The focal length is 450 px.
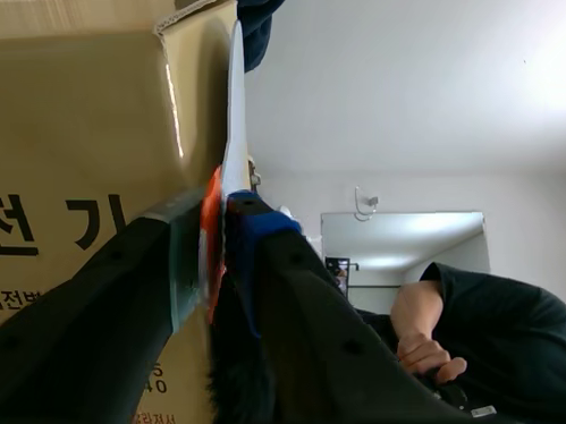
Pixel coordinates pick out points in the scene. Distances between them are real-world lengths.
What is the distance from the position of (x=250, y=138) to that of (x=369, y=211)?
2.779ft

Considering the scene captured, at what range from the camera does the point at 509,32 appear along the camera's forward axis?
1347mm

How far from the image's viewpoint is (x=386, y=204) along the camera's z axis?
2528 mm

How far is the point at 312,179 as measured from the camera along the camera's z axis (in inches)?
102.29

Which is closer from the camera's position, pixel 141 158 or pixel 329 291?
pixel 329 291

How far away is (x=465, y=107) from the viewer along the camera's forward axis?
1.78 m

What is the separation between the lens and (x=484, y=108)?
178.9 centimetres

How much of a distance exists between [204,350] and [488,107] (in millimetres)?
1900

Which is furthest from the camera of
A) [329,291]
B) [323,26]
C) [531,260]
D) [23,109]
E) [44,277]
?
[531,260]

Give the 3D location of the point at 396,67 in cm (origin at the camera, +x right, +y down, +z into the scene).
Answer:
(39.3, -50.3, 153.9)

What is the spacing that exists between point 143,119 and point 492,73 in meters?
1.70

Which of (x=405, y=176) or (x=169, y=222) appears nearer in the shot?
(x=169, y=222)

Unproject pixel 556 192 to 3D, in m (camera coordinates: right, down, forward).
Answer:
(1.453, -0.107, 2.411)

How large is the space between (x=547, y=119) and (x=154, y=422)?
209.0 centimetres

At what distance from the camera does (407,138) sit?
2076 millimetres

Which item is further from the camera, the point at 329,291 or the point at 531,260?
the point at 531,260

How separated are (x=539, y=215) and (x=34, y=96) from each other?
270.7 centimetres

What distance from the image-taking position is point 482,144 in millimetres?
2102

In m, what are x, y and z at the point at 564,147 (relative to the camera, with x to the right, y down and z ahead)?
(1.303, -0.299, 2.093)

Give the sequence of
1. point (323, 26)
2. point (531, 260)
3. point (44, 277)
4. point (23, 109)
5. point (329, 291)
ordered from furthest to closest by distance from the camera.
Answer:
point (531, 260), point (323, 26), point (44, 277), point (23, 109), point (329, 291)

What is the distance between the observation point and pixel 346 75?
1.59 m

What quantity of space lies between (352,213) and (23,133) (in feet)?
8.16

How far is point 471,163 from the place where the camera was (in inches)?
90.95
